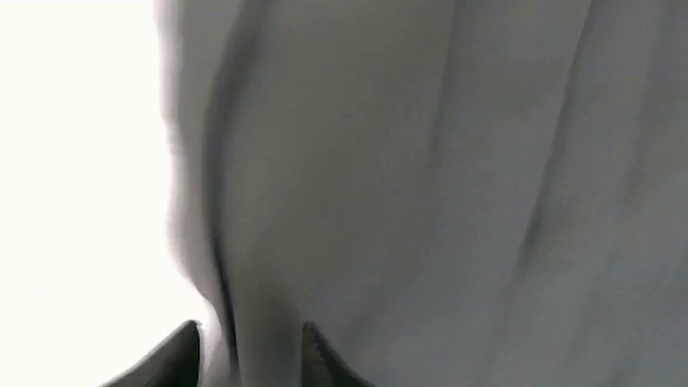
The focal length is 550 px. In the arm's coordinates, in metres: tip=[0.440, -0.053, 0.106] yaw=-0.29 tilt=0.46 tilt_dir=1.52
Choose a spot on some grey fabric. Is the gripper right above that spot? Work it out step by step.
Grey fabric: pixel (468, 167)
Spot straight below the gripper: (277, 230)
Error right in the picture ≈ 0.072 m
Error up in the picture ≈ 0.026 m
Picture right, in the arm's axes = (cos(yaw), sin(yaw)) = (cos(-0.29), sin(-0.29)) = (0.958, -0.286)
Picture up, in the arm's axes = (-sin(yaw), cos(yaw)) = (0.286, 0.958)
Move = error right × picture right + error up × picture up = 0.072 × (0.958, -0.286) + 0.026 × (0.286, 0.958) = (0.076, 0.004) m
New position = tip + move = (0.440, -0.053) + (0.076, 0.004) = (0.516, -0.049) m
Length of the move = √(0.076² + 0.004²) = 0.076 m
Lined up (within 0.02 m)? 0.076 ≥ 0.02, so no
